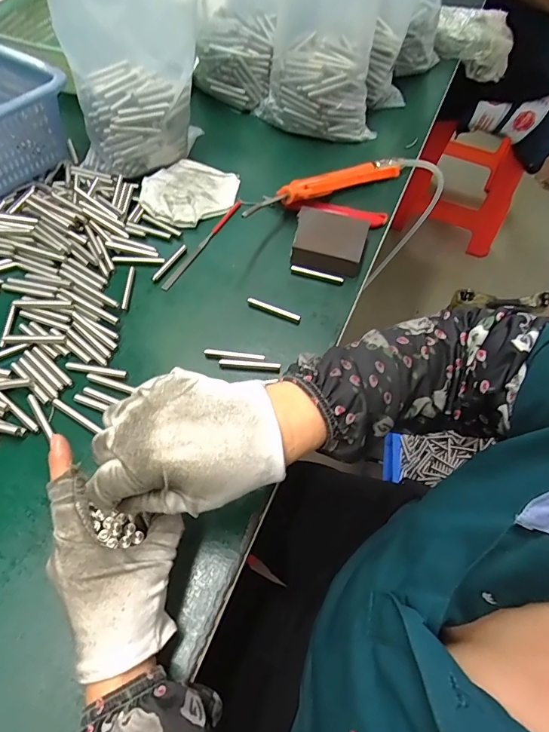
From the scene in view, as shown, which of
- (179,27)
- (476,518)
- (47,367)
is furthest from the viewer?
(179,27)

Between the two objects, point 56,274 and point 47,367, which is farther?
point 56,274

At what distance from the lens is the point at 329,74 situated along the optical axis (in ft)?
1.79

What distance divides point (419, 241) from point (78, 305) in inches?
56.72

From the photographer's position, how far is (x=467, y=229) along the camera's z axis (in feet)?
5.33

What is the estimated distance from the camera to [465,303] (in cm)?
83.8

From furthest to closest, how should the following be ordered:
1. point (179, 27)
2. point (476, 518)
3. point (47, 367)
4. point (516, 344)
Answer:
point (179, 27) > point (47, 367) > point (516, 344) > point (476, 518)

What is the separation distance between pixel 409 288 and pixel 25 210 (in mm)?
1518

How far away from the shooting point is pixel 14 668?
281 mm

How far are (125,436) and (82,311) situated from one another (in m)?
0.24

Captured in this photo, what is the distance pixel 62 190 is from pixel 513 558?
1.887ft

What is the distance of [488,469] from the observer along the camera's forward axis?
273mm

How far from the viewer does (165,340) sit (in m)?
0.42

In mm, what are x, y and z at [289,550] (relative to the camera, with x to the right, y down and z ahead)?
(17, 221, 512)

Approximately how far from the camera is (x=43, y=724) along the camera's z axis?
26.8 cm

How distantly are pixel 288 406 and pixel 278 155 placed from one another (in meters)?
0.52

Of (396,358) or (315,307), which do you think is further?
(315,307)

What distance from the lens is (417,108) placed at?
0.69 metres

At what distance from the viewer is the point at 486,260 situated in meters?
1.71

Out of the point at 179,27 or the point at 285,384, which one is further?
the point at 179,27

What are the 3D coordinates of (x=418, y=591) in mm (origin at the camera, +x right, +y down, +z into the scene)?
(79, 123, 235)

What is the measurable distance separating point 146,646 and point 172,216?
1.397ft

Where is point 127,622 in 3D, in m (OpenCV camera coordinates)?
(-0.086, 0.151, 0.249)
